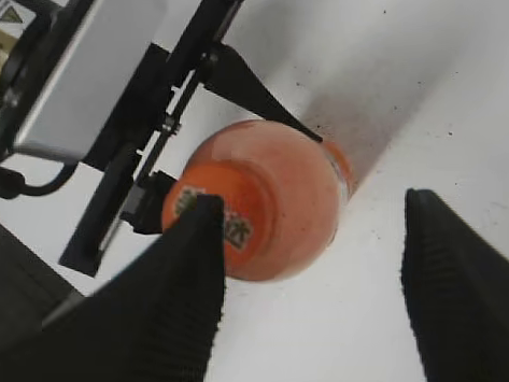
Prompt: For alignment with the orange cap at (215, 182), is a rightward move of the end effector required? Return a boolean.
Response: false

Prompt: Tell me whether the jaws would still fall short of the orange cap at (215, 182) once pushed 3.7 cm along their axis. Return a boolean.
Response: false

